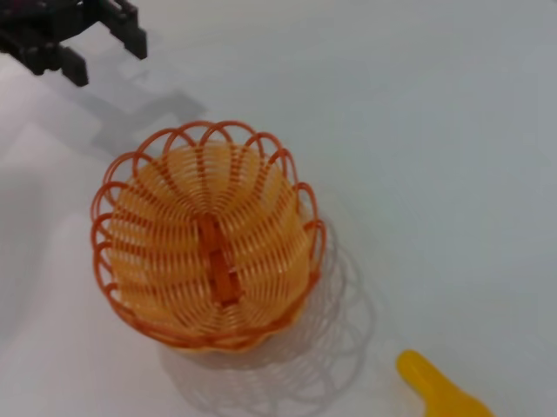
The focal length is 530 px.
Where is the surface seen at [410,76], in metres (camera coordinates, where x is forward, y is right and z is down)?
(0.441, 0.105, -0.112)

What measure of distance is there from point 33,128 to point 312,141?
0.265 meters

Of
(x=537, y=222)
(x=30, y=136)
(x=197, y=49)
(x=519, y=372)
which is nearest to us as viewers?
(x=519, y=372)

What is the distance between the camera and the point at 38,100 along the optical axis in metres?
0.524

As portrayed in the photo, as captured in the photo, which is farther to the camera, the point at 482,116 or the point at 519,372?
the point at 482,116

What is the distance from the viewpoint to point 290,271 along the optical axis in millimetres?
285

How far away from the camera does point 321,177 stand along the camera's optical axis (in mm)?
366

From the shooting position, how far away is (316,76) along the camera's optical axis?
1.534 feet

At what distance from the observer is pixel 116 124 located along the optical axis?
46.6 cm

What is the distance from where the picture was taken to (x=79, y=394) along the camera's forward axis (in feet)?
0.891

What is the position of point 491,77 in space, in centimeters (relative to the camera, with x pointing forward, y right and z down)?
(41.9, 16.3, -10.4)

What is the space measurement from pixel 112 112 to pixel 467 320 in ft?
1.181

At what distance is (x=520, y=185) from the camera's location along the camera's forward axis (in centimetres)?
32.5

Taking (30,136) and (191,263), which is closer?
(191,263)

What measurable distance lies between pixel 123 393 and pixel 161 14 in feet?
1.625

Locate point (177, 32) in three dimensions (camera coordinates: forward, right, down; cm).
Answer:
(58.7, -11.8, -19.7)

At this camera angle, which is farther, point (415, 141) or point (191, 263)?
point (415, 141)

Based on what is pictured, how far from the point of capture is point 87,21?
40.0 cm

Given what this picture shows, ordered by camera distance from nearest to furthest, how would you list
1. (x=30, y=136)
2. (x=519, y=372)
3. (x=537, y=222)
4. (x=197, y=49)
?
(x=519, y=372), (x=537, y=222), (x=30, y=136), (x=197, y=49)

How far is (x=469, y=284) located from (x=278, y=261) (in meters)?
0.103

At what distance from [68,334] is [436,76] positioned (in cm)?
33.3

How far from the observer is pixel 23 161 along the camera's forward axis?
0.447 m

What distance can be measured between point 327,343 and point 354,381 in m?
0.025
